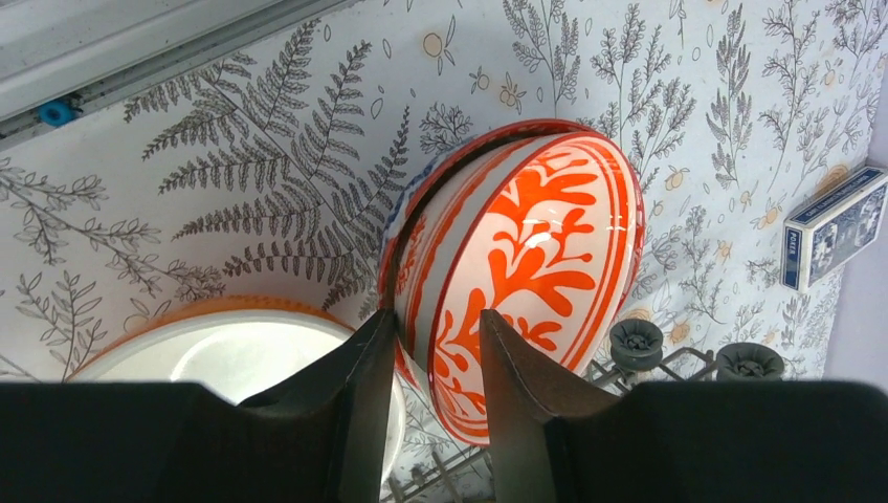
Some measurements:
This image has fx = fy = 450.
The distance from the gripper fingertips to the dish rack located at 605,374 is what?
Something like 0.181 meters.

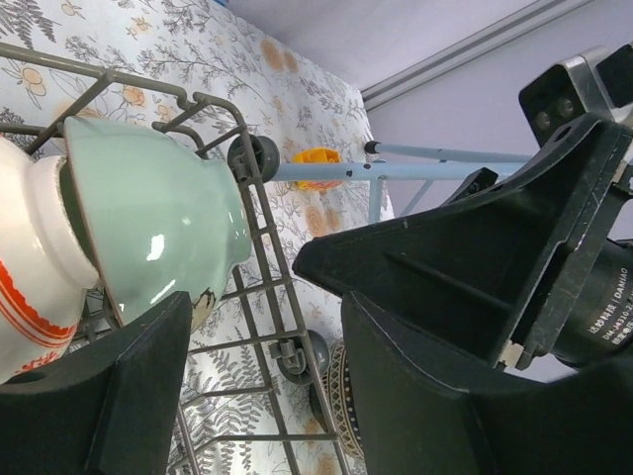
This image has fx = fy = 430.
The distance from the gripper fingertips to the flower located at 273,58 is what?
Something like 0.412 meters.

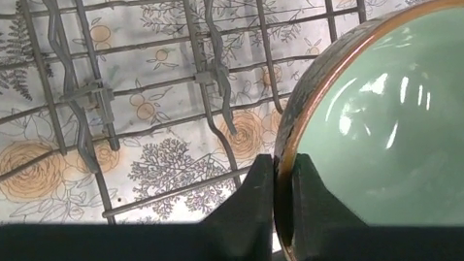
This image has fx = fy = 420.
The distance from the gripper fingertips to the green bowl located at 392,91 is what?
Something like 0.057 meters.

